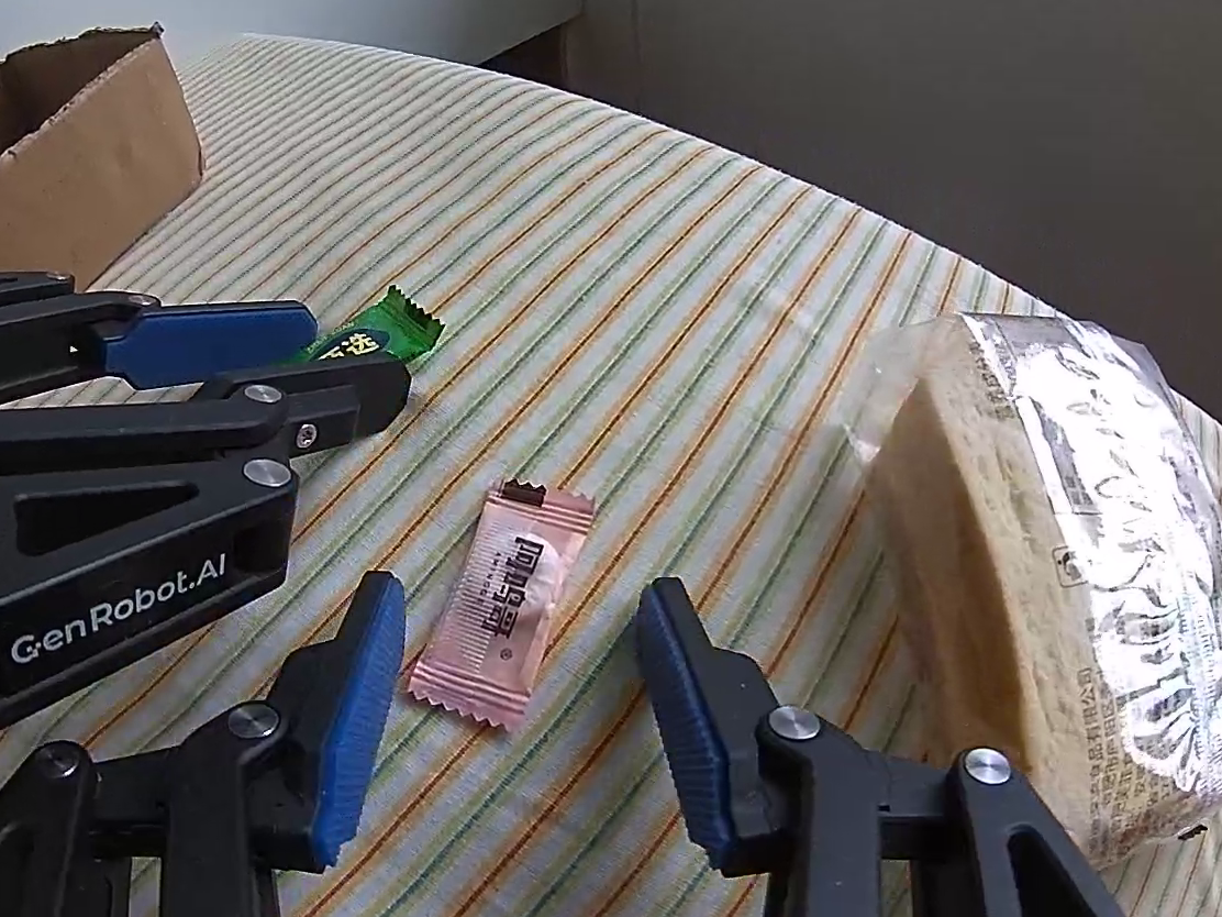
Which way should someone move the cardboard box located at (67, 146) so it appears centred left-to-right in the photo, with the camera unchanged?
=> right
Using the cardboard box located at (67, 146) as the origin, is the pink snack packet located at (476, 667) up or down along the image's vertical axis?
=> down
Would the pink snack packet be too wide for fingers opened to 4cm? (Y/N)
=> N
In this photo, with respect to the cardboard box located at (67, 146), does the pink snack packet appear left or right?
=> right
